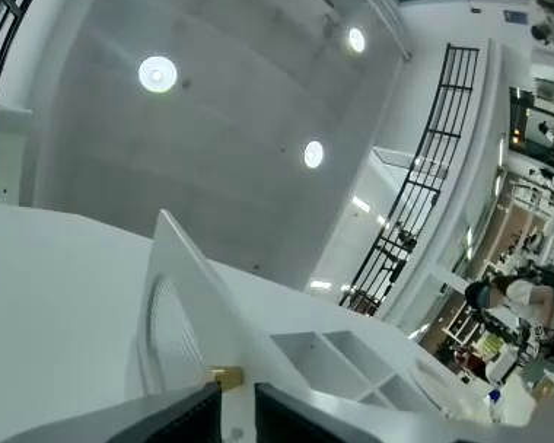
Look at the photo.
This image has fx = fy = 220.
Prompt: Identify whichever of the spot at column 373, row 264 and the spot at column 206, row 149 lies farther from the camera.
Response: spot at column 373, row 264

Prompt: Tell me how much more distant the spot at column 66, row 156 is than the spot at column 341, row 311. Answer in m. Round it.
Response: 0.9

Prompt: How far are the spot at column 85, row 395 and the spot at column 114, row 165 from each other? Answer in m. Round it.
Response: 4.5

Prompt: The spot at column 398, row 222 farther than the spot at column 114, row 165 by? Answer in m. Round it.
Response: 1.7

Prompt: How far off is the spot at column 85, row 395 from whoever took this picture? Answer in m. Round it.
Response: 0.3

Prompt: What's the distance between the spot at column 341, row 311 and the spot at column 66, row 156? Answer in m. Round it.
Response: 5.0

